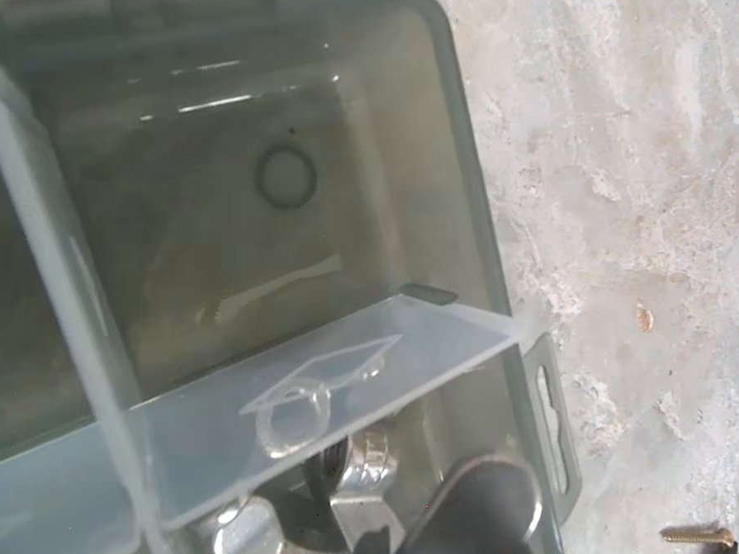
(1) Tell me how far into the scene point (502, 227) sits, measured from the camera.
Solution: The camera is 17.4 centimetres from point (502, 227).
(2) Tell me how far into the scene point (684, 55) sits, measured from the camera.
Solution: The camera is 19.9 centimetres from point (684, 55).
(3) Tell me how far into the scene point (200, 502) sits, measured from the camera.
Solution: The camera is 8.9 centimetres from point (200, 502).
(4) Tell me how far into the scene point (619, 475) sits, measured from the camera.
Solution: The camera is 20.6 centimetres from point (619, 475).
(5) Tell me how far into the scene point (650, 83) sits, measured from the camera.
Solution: The camera is 19.4 centimetres from point (650, 83).
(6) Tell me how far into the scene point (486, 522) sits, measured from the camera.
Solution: The camera is 9.2 centimetres from point (486, 522).
